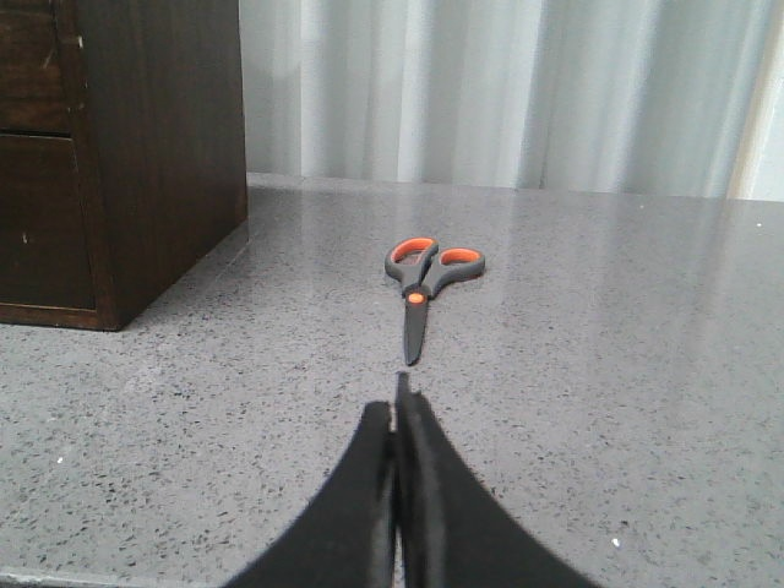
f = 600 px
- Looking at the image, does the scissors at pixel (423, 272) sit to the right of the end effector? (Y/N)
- Y
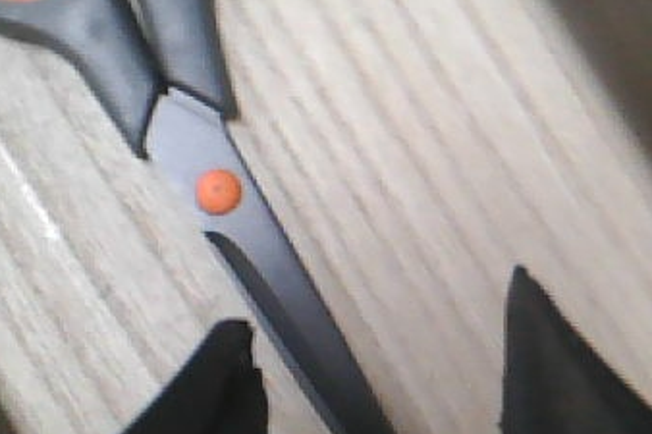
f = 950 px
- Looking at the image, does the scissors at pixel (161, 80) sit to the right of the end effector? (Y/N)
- N
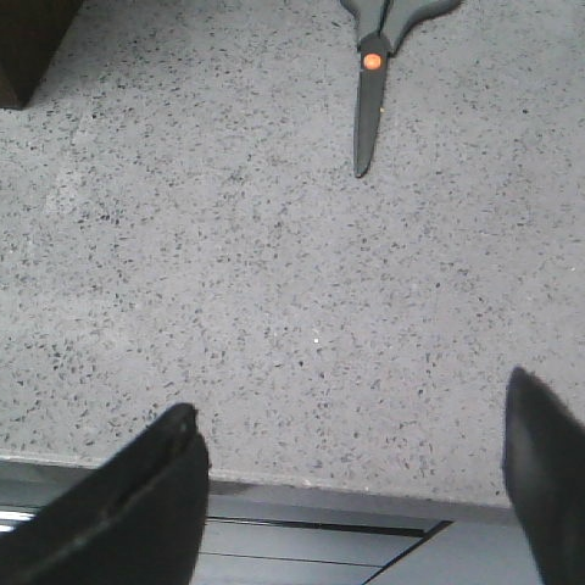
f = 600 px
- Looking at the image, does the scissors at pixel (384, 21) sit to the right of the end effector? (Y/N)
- Y
